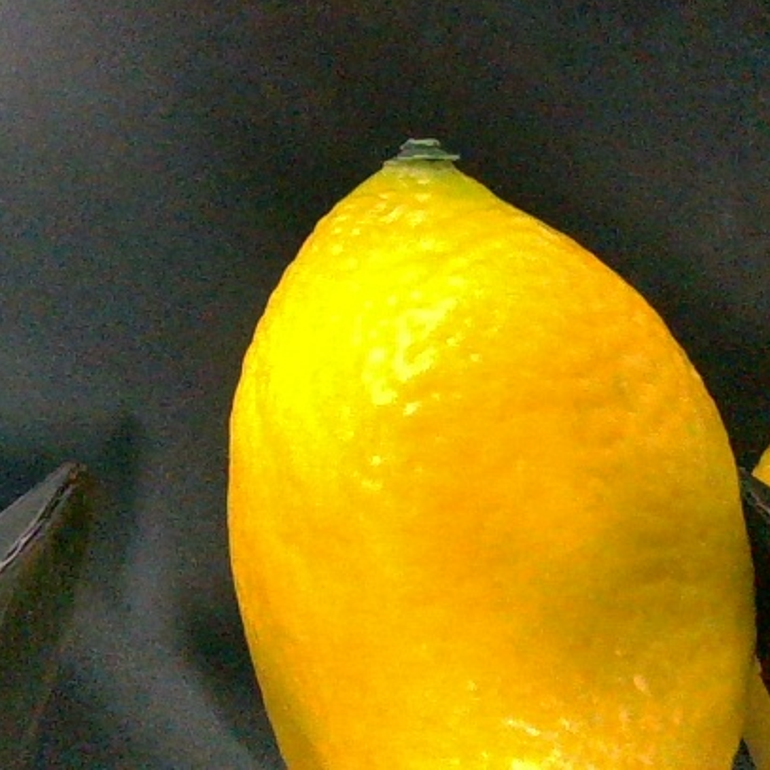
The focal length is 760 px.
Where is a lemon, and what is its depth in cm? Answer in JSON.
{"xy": [492, 560], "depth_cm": 6.9}
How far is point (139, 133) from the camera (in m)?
0.128
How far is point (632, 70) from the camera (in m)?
0.152
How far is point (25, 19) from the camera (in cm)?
12.7
